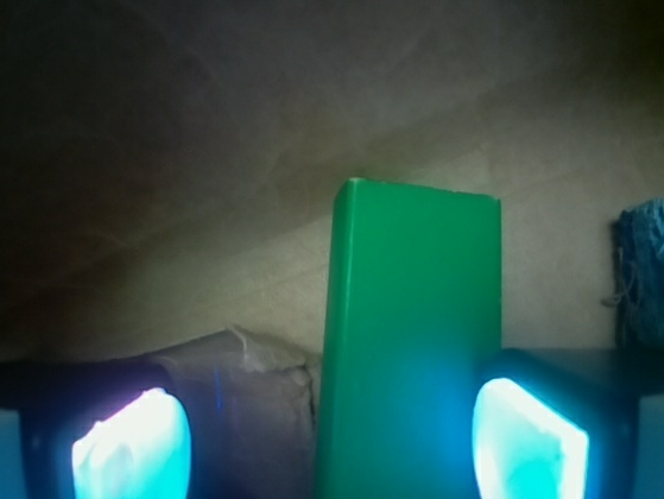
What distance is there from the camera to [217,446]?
0.08 metres

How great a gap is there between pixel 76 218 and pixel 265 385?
50mm

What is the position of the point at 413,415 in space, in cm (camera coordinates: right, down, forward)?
(1.4, 2.8, 6.6)

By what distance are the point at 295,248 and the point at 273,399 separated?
0.101 feet

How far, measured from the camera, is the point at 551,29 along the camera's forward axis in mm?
72

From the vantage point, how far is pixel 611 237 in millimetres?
77

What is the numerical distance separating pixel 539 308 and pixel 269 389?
56 millimetres

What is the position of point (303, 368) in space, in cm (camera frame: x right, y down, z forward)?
(-0.6, 2.4, 7.7)

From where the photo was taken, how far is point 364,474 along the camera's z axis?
64mm

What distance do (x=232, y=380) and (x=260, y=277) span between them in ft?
0.07

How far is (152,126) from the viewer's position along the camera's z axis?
0.224 ft

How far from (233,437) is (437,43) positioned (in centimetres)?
8.5

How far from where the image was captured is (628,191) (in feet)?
0.26

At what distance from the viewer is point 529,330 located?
77mm

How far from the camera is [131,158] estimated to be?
0.07m

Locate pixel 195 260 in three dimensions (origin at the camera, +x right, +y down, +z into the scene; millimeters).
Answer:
(-29, 2, 83)

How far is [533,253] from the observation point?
79mm

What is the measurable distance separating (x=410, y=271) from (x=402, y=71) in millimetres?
37
